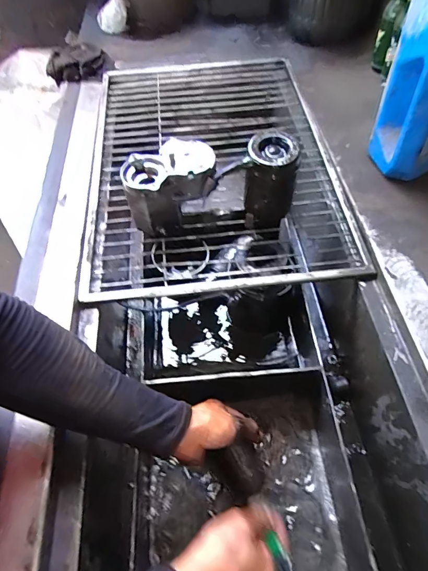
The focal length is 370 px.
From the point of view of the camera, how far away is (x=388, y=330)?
50.4 cm

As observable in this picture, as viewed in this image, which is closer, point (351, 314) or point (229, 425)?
point (229, 425)

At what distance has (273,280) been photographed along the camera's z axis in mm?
543

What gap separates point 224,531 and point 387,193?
1.782 feet

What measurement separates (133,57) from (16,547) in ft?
3.31

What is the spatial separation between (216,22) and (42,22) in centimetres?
74.1

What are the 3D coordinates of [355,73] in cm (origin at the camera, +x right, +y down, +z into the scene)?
(31.7, -47.3, 82.4)

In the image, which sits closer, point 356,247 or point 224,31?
point 356,247

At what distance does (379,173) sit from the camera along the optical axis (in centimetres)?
63.1

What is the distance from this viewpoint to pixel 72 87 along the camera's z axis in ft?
2.82

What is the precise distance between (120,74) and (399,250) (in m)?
0.73

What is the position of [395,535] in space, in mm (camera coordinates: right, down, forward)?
(248, 341, 503)

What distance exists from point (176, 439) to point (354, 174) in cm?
53.5

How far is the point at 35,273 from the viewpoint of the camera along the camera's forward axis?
551mm

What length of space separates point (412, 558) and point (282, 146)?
0.58 meters

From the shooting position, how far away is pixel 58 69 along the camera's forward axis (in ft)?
2.80

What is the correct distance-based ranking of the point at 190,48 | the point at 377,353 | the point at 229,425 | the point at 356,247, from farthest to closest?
1. the point at 190,48
2. the point at 356,247
3. the point at 377,353
4. the point at 229,425

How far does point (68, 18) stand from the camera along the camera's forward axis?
1.34 metres

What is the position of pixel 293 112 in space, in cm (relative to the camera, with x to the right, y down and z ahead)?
(16.9, -36.8, 78.5)

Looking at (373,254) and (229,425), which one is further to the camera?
(373,254)

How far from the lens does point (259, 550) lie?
0.38m

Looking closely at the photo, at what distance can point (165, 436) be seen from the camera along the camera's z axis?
0.42m

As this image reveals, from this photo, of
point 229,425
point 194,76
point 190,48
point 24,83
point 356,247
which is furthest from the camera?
point 24,83
